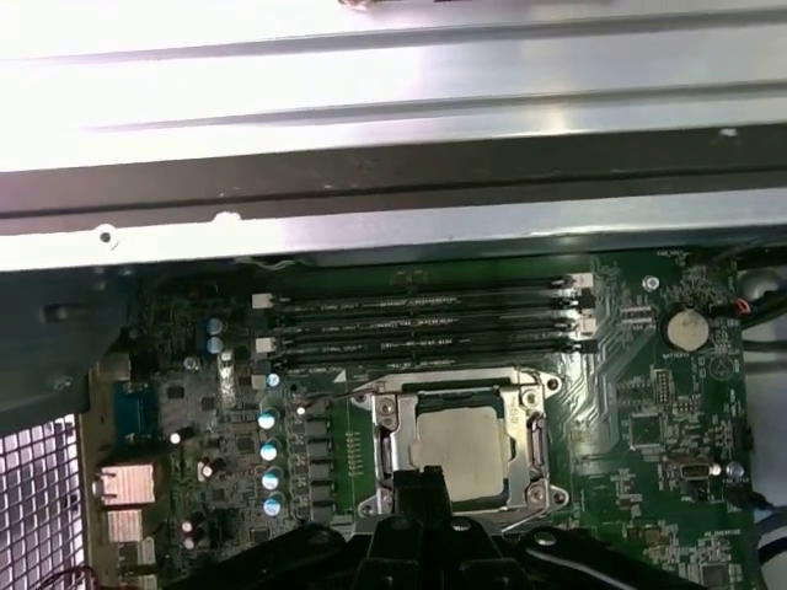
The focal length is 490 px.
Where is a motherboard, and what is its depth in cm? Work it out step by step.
Location: (569, 386)
Endpoints: (117, 419), (745, 419)
Size in the image = 745 − 117 = 628 px
True size ≈ 30.4 cm
Depth = focal length × true size / size in the image = 490 × 30.4 / 628 = 23.7 cm
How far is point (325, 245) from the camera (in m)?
0.09
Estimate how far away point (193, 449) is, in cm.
23.8
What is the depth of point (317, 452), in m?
0.23
